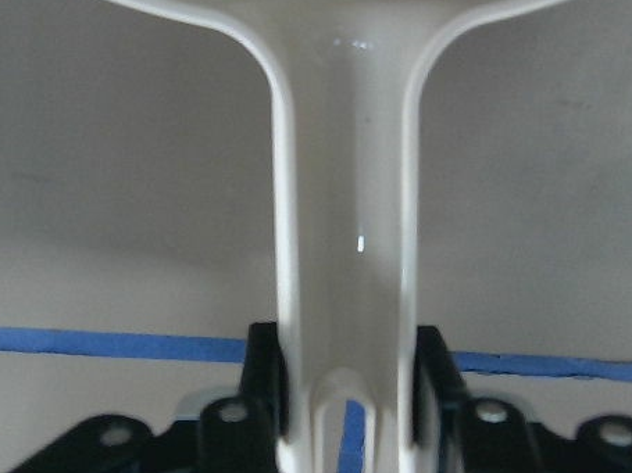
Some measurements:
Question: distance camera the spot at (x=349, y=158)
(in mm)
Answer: 144 mm

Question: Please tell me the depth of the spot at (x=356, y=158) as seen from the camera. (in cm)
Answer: 14 cm

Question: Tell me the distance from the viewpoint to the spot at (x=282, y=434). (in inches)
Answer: 6 in

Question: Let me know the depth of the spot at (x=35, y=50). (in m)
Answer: 0.18 m

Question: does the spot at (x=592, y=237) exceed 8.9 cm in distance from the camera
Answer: yes

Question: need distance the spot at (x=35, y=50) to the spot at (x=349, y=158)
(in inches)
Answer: 4 in

